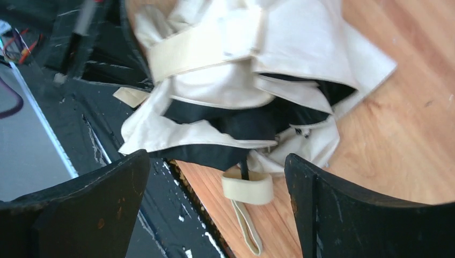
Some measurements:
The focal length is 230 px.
Considering only the thin black shaft located at column 244, row 170 and the umbrella located at column 241, row 54, is the umbrella located at column 241, row 54 in the foreground or the background?
1: the background
2: the foreground
2
If the camera were focused on the umbrella located at column 241, row 54, would switching to the thin black shaft located at column 244, row 170 mean focusing farther away?
1: yes
2: no
1
